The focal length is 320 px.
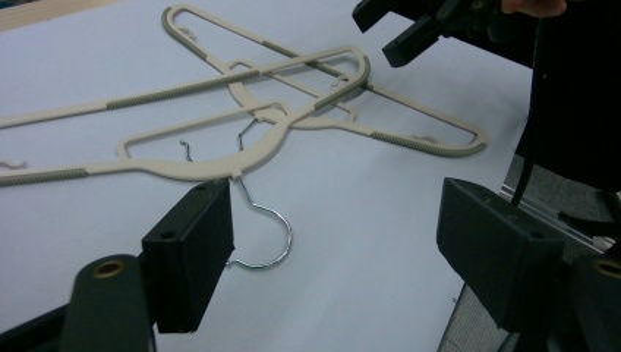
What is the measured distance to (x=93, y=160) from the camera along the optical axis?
0.820 feet

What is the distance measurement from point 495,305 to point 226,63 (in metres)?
0.35

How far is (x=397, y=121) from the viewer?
0.34 metres

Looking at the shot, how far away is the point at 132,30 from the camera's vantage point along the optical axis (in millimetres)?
371

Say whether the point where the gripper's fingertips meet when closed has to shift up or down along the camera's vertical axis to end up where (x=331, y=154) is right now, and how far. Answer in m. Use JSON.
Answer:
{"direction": "up", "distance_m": 0.027}

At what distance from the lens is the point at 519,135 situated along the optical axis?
1.167 feet

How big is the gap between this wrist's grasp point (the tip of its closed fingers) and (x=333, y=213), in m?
0.14

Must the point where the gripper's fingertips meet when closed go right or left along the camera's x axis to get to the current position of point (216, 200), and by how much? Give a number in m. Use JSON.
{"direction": "left", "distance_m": 0.036}

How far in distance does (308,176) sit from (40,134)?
0.729 feet

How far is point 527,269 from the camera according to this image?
2.68 inches

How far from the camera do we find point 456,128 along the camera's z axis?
0.35 meters

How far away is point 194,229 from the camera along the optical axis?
74 mm

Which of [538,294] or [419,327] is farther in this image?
[419,327]

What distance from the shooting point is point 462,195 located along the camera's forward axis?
0.295 ft

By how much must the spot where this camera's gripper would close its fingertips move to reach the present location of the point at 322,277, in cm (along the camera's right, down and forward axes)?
(-0.1, 6.3, 10.6)

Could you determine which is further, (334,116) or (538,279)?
(334,116)

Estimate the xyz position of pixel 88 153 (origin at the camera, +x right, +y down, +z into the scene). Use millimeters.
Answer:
(-178, -19, 253)

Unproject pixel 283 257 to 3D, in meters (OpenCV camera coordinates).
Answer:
(-0.019, 0.057, 0.224)

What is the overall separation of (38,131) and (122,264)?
0.892ft

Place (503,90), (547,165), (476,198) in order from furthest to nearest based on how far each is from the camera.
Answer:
(547,165) > (503,90) > (476,198)

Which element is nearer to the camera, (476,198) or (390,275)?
(476,198)

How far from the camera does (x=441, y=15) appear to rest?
23.3cm

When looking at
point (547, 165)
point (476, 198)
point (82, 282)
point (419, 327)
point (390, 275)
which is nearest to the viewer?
point (82, 282)

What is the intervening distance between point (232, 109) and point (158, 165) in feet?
0.30

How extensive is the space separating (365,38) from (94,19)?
339mm

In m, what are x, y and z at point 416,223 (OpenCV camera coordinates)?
(0.087, 0.039, 0.261)

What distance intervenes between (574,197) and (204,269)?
1.58 meters
